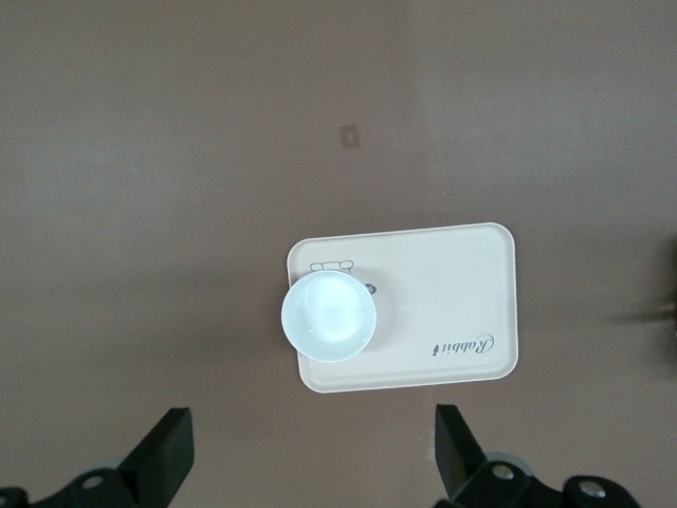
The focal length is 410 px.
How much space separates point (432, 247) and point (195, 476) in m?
0.486

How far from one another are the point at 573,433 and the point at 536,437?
53 mm

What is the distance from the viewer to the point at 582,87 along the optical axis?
51.9cm

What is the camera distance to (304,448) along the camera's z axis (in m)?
0.598

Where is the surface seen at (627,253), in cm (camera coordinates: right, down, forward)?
(38.6, -0.7, 54.8)

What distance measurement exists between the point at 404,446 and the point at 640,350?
1.172 ft

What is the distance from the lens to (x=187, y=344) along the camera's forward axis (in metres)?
0.580

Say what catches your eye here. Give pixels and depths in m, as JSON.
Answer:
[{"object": "beige tray", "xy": [465, 275], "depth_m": 0.555}, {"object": "white bowl", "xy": [328, 315], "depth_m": 0.553}]

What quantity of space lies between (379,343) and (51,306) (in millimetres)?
468

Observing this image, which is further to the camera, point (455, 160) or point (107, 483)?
point (455, 160)

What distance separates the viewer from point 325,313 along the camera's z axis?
1.814ft

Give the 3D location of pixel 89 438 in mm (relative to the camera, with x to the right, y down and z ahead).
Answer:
(-375, 267, 603)

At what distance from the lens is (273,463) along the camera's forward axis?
0.603m

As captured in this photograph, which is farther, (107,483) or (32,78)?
(32,78)

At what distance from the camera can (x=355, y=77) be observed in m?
0.524

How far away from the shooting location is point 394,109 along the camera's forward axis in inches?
20.81

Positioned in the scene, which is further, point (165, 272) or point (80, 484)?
point (165, 272)

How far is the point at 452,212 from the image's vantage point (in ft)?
1.791
